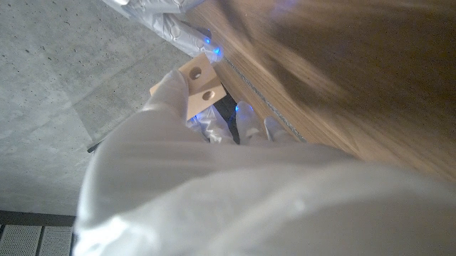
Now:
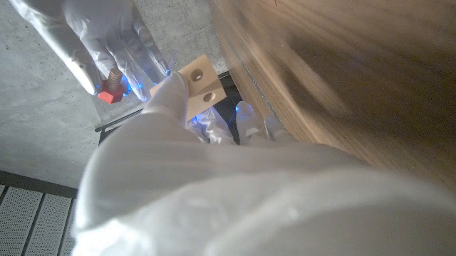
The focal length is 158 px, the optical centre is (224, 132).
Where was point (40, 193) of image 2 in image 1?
[39, 227]
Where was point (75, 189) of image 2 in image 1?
[74, 215]
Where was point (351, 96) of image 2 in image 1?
[303, 33]
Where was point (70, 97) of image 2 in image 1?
[58, 120]
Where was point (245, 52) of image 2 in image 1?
[220, 39]
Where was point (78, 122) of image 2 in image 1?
[68, 145]
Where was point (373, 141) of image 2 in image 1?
[327, 67]
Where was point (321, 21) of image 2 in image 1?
out of view
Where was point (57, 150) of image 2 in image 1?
[51, 178]
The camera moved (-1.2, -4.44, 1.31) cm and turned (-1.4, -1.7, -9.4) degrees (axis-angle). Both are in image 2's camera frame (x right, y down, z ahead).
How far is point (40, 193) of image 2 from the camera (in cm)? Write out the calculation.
In image 1: (39, 227)
Lens distortion: small, but non-square pixels can throw off triangulation
Estimated depth ≈ 115.0 cm
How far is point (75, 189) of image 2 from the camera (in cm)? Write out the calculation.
In image 1: (74, 215)
Lens distortion: small, but non-square pixels can throw off triangulation
Estimated depth ≈ 136.9 cm
